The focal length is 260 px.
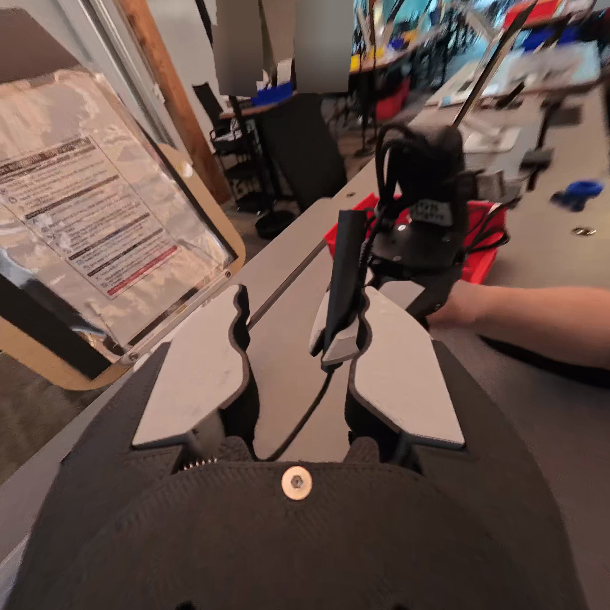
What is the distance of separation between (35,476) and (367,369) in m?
0.621

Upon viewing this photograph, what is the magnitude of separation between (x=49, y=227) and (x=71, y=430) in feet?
1.215

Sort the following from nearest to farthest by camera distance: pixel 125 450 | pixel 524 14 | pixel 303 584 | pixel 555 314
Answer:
pixel 303 584 < pixel 125 450 < pixel 555 314 < pixel 524 14

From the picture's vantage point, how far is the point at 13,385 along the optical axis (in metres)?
1.665

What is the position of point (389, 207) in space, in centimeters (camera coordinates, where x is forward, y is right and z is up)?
(21.6, 7.2, 8.2)

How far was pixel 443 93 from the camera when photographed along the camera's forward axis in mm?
1623

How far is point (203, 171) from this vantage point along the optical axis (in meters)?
2.815

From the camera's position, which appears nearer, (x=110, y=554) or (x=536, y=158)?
(x=110, y=554)

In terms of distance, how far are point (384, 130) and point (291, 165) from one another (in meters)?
0.900

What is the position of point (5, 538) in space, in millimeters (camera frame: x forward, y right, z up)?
(360, -421, -329)

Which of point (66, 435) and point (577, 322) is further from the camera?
point (66, 435)

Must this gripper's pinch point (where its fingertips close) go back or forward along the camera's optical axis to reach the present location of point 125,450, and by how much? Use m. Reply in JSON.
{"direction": "back", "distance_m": 0.085}

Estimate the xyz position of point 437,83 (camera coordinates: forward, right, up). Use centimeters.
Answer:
(464.5, 240.2, 401.6)

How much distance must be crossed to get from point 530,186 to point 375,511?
40.36 inches

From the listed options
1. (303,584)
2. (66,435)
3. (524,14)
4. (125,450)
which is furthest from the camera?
(524,14)

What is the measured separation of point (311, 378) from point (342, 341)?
276mm

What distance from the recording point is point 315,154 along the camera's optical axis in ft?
3.620

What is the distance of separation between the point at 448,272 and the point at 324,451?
0.287 metres

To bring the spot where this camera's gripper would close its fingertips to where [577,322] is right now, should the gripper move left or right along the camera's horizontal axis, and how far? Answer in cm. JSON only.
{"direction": "right", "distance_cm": 29.6}

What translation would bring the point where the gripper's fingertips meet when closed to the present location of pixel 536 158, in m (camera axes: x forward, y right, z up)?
(0.651, 0.719, 0.445)

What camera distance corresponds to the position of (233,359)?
0.083 m

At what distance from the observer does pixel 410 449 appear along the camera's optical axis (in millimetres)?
61

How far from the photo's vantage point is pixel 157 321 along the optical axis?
387 mm

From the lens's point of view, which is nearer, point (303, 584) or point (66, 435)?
point (303, 584)

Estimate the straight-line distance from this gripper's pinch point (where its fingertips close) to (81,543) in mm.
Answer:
118

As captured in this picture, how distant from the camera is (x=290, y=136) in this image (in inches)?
38.80

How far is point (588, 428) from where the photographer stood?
12.14 inches
